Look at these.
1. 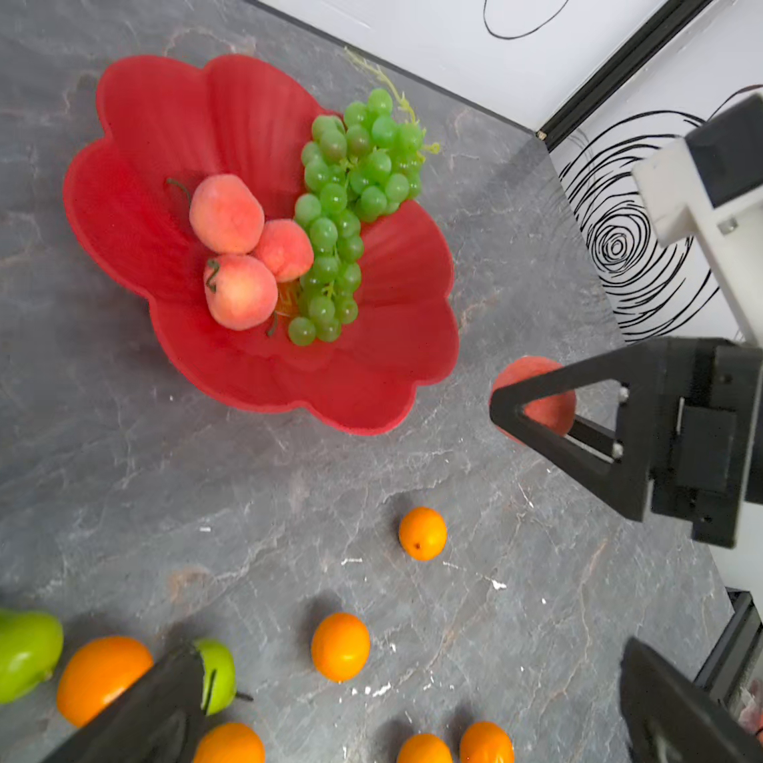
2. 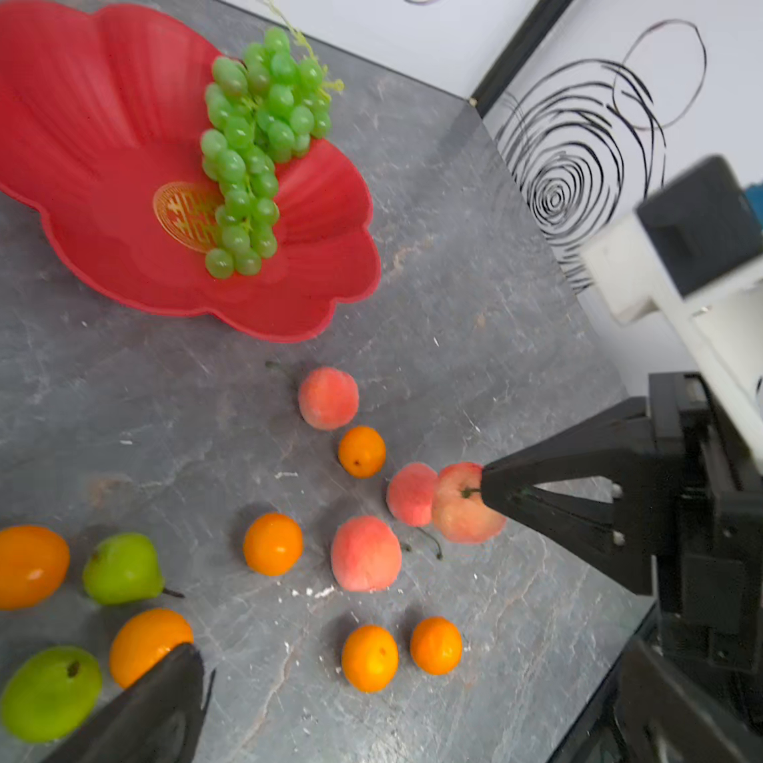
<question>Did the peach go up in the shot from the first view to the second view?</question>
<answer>no</answer>
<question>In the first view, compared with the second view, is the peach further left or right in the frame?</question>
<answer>left</answer>
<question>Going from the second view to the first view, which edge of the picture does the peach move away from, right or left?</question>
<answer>right</answer>
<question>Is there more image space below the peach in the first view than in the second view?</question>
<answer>yes</answer>
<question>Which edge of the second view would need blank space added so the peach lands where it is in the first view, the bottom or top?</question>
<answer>bottom</answer>
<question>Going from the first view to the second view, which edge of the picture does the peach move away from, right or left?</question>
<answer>left</answer>
